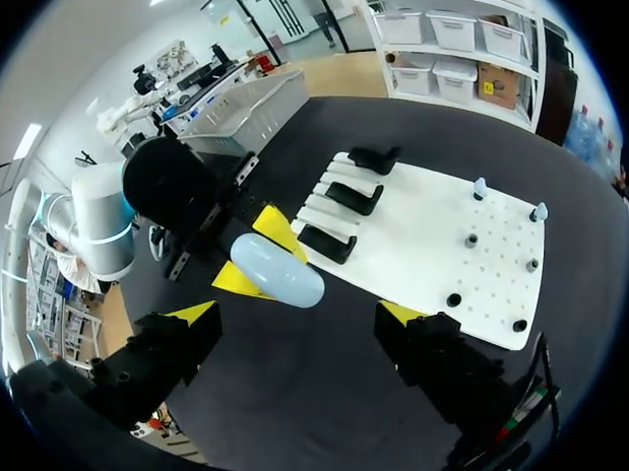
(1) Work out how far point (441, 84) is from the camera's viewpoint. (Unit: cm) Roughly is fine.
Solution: 97
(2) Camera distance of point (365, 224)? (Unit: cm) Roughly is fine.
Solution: 22
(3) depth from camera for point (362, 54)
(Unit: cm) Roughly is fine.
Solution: 223
